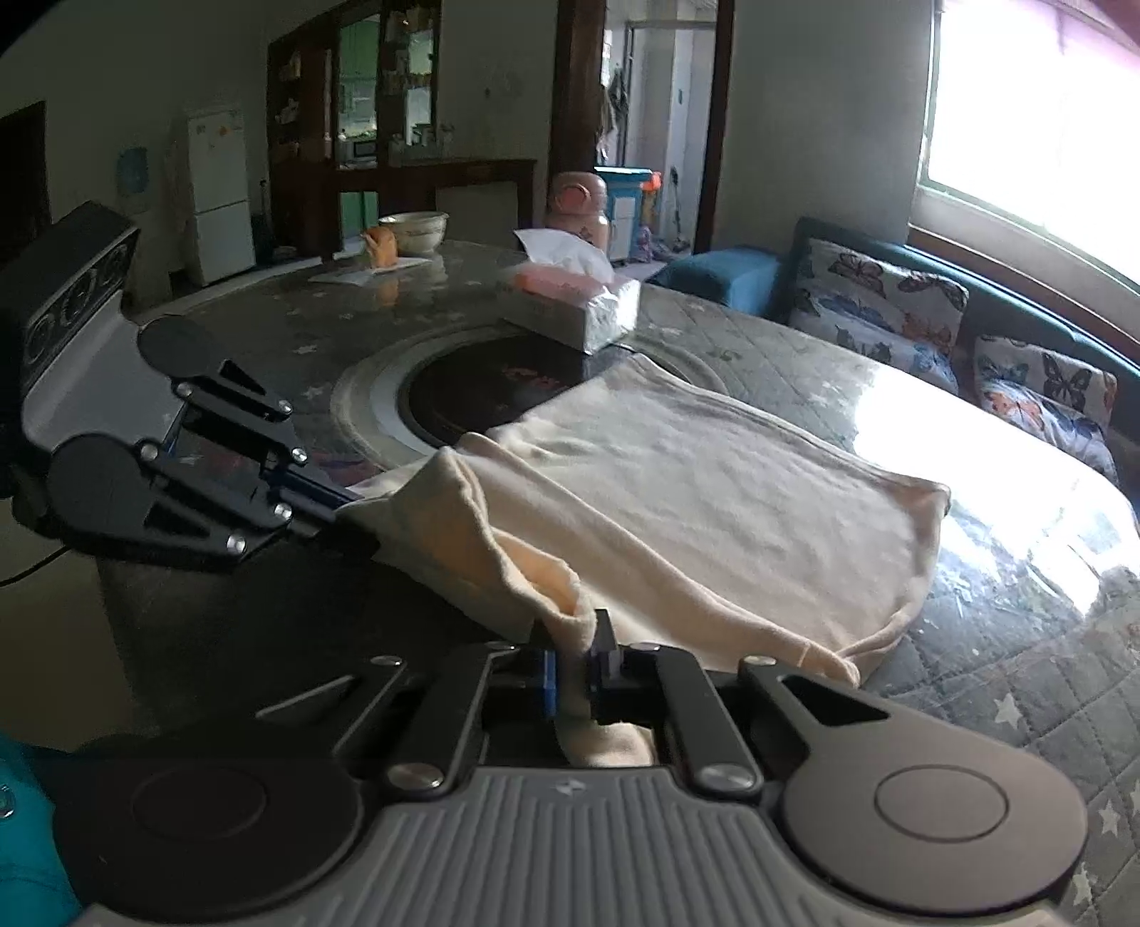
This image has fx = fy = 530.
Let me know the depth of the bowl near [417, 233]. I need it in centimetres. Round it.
77 centimetres or so.
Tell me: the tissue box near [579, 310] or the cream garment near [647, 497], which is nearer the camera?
That would be the cream garment.
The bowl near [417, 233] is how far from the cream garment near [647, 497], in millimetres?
Roughly 701 millimetres in a straight line.
